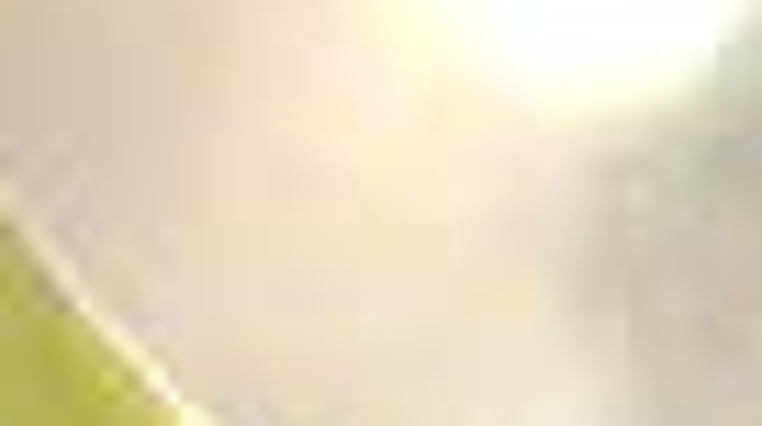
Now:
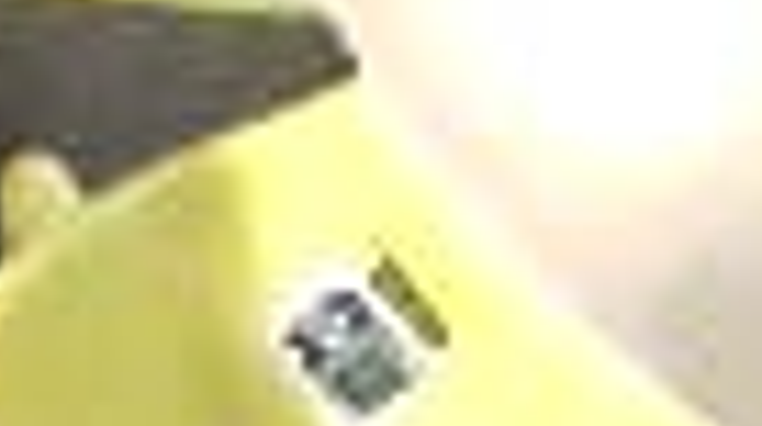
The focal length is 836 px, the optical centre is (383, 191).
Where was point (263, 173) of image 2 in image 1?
hidden
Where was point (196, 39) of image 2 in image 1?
hidden
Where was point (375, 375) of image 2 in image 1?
hidden
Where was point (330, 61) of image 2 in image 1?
hidden
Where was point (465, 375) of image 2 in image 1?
hidden
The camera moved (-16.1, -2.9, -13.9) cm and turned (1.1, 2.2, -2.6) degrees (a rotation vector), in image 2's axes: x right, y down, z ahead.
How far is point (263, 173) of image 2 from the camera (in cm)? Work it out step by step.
In image 1: hidden, so can't triangulate
Depth by eye ≈ 83.0 cm
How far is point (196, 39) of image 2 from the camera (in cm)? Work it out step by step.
In image 1: hidden, so can't triangulate
Depth by eye ≈ 148.6 cm
